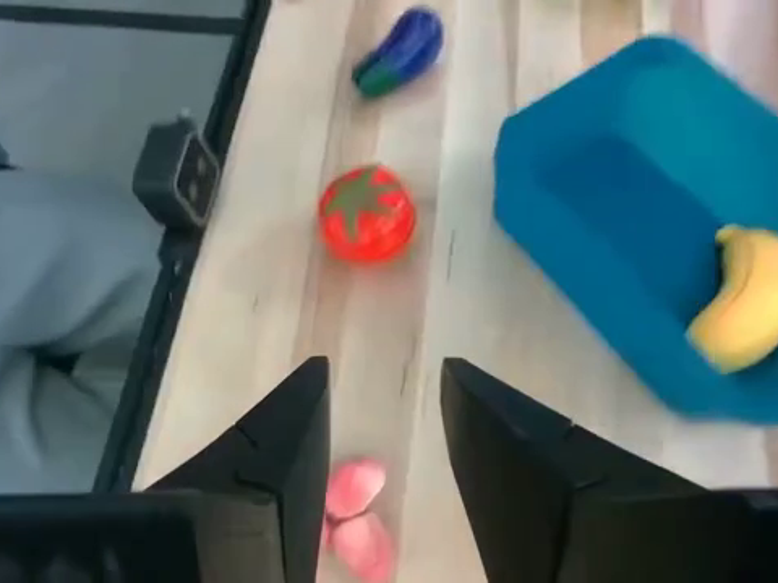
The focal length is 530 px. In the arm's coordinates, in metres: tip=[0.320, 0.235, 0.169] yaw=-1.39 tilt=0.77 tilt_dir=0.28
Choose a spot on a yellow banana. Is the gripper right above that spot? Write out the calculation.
Yellow banana: pixel (743, 324)
Spot straight below the gripper: (403, 463)
Error right in the picture ≈ 0.170 m
Error up in the picture ≈ 0.060 m
Picture right, in the arm's axes = (cos(yaw), sin(yaw)) = (cos(-1.39), sin(-1.39)) = (0.180, -0.984)
Picture up, in the arm's axes = (-sin(yaw), cos(yaw)) = (0.984, 0.180)
Move = error right · picture right + error up · picture up = 0.170 · (0.180, -0.984) + 0.060 · (0.984, 0.180) = (0.090, -0.156) m
Target = tip + move = (0.320, 0.235) + (0.090, -0.156) = (0.410, 0.079) m
Distance to move = √(0.090² + (-0.156)²) = 0.180 m
Lined up (within 0.02 m)? 0.180 ≥ 0.02, so no
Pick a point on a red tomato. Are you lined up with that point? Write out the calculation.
Red tomato: pixel (368, 212)
Spot straight below the gripper: (403, 463)
Error right in the picture ≈ -0.012 m
Error up in the picture ≈ 0.120 m
Picture right, in the arm's axes = (cos(yaw), sin(yaw)) = (cos(-1.39), sin(-1.39)) = (0.180, -0.984)
Picture up, in the arm's axes = (-sin(yaw), cos(yaw)) = (0.984, 0.180)
Move = error right · picture right + error up · picture up = -0.012 · (0.180, -0.984) + 0.120 · (0.984, 0.180) = (0.116, 0.033) m
Target = tip + move = (0.320, 0.235) + (0.116, 0.033) = (0.436, 0.268) m
Distance to move = √(0.116² + 0.033²) = 0.121 m
Lined up (within 0.02 m)? 0.121 ≥ 0.02, so no
